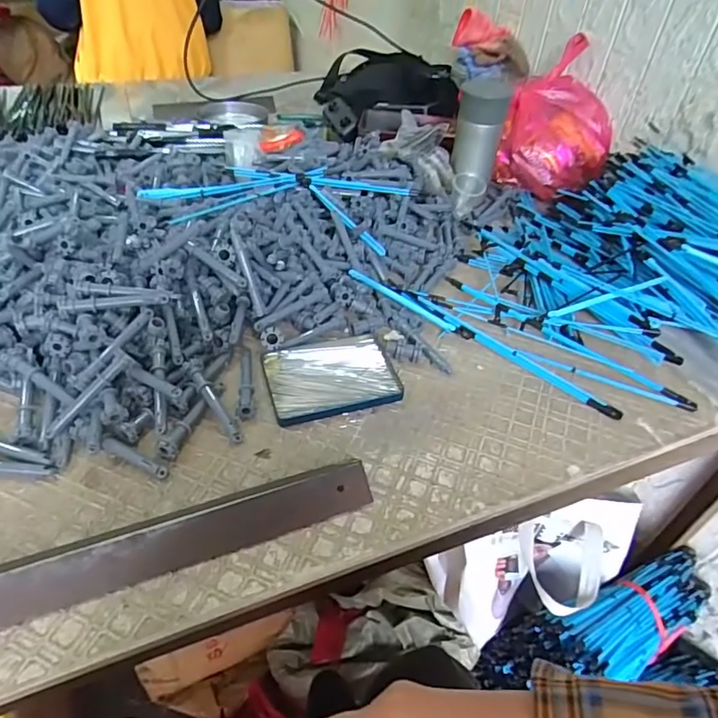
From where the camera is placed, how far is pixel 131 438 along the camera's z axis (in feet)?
1.462

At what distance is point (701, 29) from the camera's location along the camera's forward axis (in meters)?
0.639

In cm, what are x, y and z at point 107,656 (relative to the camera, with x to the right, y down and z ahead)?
(-16.4, 19.4, 33.2)

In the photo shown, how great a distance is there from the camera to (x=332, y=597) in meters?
0.962

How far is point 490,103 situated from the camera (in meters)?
0.711

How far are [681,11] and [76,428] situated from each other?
0.863 metres

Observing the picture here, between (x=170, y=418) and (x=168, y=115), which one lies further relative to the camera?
(x=168, y=115)

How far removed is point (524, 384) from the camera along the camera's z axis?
529 millimetres

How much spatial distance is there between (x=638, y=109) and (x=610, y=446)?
1.800 feet

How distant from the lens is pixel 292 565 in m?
0.382

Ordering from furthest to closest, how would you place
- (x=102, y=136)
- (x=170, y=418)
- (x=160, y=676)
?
(x=160, y=676) → (x=102, y=136) → (x=170, y=418)

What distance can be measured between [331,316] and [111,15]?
1.580 m

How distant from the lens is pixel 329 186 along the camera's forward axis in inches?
26.84

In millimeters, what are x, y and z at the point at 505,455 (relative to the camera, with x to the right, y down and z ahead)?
(134, 88, 463)

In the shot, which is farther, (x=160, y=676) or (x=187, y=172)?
(x=160, y=676)

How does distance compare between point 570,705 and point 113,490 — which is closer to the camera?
point 570,705

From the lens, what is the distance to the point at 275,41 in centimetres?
193.6

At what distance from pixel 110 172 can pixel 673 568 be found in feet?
3.379

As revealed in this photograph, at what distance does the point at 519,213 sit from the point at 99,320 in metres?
0.595

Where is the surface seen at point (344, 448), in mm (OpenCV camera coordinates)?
(-13, 81, 460)

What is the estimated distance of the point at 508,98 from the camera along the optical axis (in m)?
0.715

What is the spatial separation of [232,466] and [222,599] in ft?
0.367

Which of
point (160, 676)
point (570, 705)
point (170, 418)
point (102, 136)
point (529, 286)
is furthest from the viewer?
point (160, 676)
